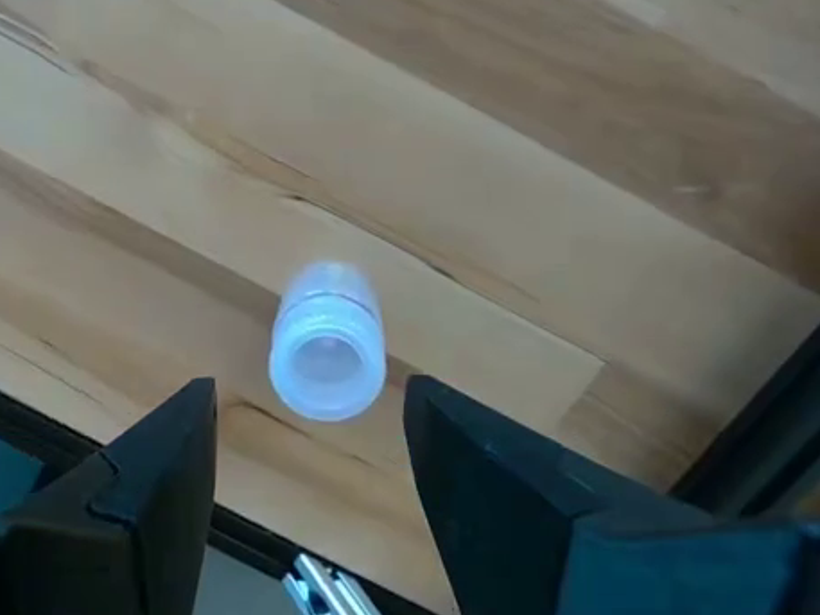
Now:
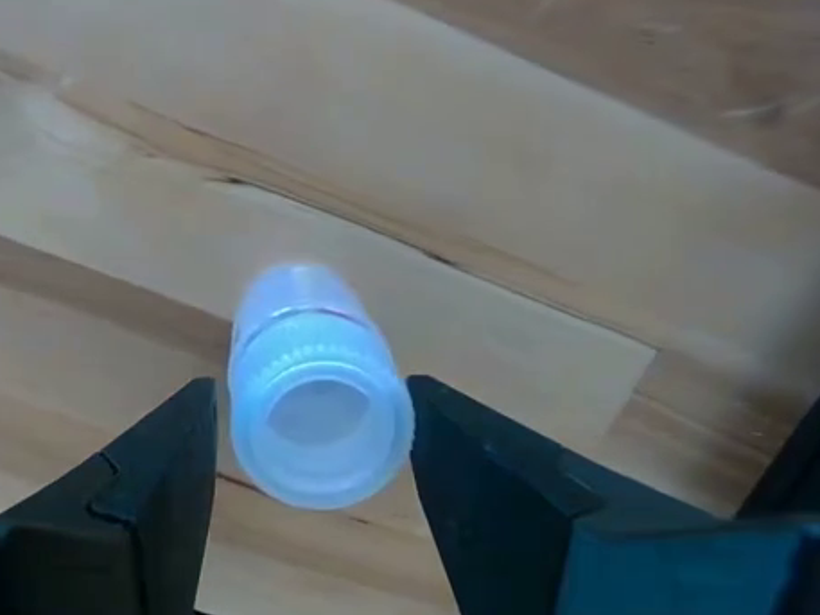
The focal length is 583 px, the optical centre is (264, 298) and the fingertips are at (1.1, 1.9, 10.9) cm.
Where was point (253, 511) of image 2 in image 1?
[276, 437]
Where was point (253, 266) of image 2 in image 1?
[301, 259]
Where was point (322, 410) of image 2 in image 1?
[325, 353]
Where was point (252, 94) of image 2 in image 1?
[318, 139]
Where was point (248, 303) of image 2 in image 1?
[293, 285]
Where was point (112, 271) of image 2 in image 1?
[202, 251]
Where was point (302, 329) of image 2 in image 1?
[324, 304]
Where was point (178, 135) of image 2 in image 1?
[263, 162]
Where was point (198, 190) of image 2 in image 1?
[271, 202]
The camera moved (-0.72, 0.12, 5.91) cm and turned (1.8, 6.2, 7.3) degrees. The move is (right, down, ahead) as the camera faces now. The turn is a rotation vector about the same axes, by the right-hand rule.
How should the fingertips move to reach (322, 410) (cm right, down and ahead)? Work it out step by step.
In image 1: (325, 353)
Lens distortion: small
With the camera's turn undone = (325, 353) rotated by (-1.8, -6.2, -7.3) degrees = (270, 367)
Parallax in x = 270 - 322 = -52 px
Pixels from centre = 270 - 264 = 6 px
Depth = (focal length × move right - pixels from centre × move ahead) / parallax = (583 × (-0.72) - 6 × 5.91) / (-52) = (-419.76 - 35.46) / (-52) = -455.22 / (-52) = 8.8 cm
Right of the camera = (x - centre x) × depth / focal length = (322 - 264) × 8.8 / 583 = 0.9 cm
Down from the camera = (y - centre y) × depth / focal length = (410 - 298) × 8.8 / 583 = 1.7 cm
From the fingertips = (right, down, depth) - fingertips = (0.9, 1.7, 8.8) - (1.1, 1.9, 10.9) = (-0.2, -0.2, -2.1) cm
Between the fingers? yes
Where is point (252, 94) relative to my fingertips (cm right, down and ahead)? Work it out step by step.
In image 1: (318, 139)
Lens distortion: small
With the camera's turn undone = (318, 139) rotated by (-1.8, -6.2, -7.3) degrees = (235, 157)
Parallax in y = 157 - 94 = 63 px
Pixels from centre = 157 - 298 = -141 px
Depth = (focal length × move down - pixels from centre × move ahead) / parallax = (583 × 0.12 - (-141) × 5.91) / 63 = (69.96 - (-833.31)) / 63 = 903.27 / 63 = 14.3 cm
Right of the camera = (x - centre x) × depth / focal length = (252 - 264) × 14.3 / 583 = -0.3 cm
Down from the camera = (y - centre y) × depth / focal length = (94 - 298) × 14.3 / 583 = -5.0 cm
From the fingertips = (right, down, depth) - fingertips = (-0.3, -5.0, 14.3) - (1.1, 1.9, 10.9) = (-1.4, -6.9, 3.4) cm
Between the fingers? no
